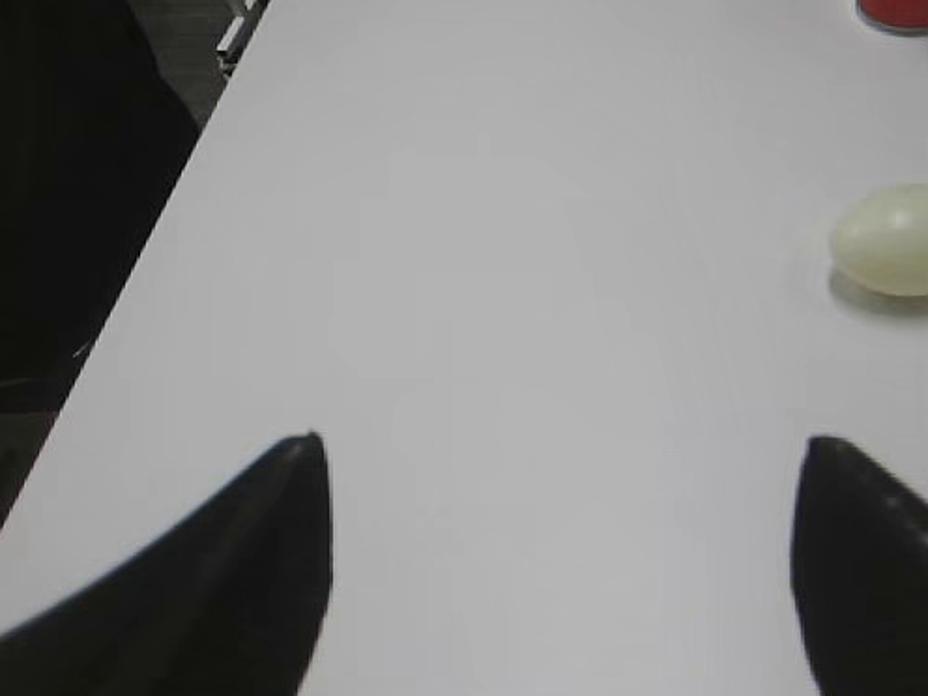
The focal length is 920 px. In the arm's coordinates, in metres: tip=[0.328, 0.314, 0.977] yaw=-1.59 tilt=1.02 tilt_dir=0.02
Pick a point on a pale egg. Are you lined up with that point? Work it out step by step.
Pale egg: pixel (904, 238)
Where the gripper would land if lowered straight down: below the image
Gap right in the image: about 0.126 m
Gap up in the image: about 0.175 m
Image right, in the arm's axes = (cos(yaw), sin(yaw)) = (cos(-1.59), sin(-1.59)) = (-0.019, -1.000)
Image up, in the arm's axes = (-sin(yaw), cos(yaw)) = (1.000, -0.019)
Move = gap right * image right + gap up * image up = 0.126 * (-0.019, -1.000) + 0.175 * (1.000, -0.019) = (0.173, -0.129) m
New position = tip + move = (0.328, 0.314) + (0.173, -0.129) = (0.501, 0.185) m
Distance to move = sqrt(0.173^2 + (-0.129)^2) = 0.216 m
Lined up (within 0.02 m)? 0.216 >= 0.02, so no
